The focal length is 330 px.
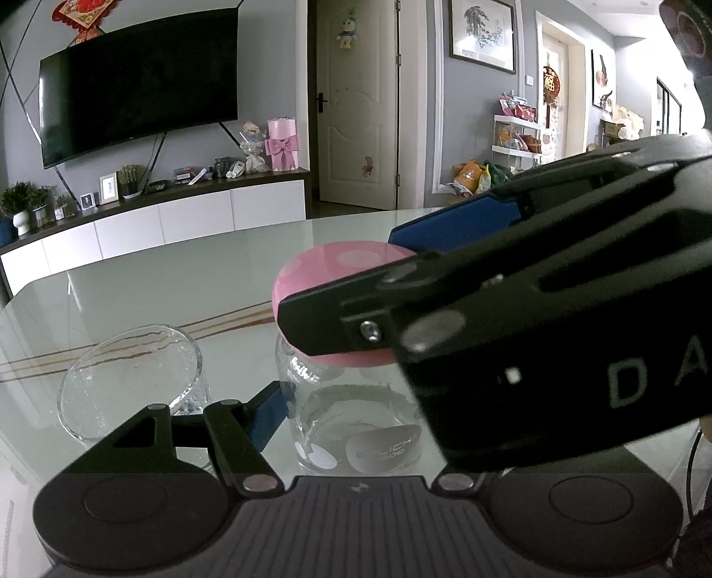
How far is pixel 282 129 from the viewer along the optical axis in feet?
5.108

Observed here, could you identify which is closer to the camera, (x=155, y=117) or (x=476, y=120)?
(x=155, y=117)

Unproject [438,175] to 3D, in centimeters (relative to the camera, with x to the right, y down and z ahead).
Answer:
(56.1, -95.6, 221.0)

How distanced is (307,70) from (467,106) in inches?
46.65

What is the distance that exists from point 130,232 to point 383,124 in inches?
71.45

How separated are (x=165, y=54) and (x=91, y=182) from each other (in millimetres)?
824

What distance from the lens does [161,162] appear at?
151.7 cm

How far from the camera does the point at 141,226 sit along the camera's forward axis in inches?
52.22

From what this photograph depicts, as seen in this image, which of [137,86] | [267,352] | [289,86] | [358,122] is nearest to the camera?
[267,352]

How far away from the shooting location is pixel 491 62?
6.278 feet

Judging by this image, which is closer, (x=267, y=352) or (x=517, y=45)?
(x=267, y=352)

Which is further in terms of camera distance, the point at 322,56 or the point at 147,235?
the point at 322,56

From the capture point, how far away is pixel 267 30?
1362mm

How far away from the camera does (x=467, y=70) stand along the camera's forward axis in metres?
1.895

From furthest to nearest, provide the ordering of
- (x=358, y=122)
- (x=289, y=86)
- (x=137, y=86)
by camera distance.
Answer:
1. (x=358, y=122)
2. (x=289, y=86)
3. (x=137, y=86)

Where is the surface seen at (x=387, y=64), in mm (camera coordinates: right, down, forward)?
(204, -1762, 1934)

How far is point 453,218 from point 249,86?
6.469ft

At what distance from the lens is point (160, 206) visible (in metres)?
1.320

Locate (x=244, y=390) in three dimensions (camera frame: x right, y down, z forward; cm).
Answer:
(-8.3, 5.7, 23.1)

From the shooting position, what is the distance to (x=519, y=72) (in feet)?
6.683

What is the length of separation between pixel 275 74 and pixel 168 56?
642 millimetres

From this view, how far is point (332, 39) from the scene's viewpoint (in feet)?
6.541

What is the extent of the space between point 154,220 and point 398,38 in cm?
199.0
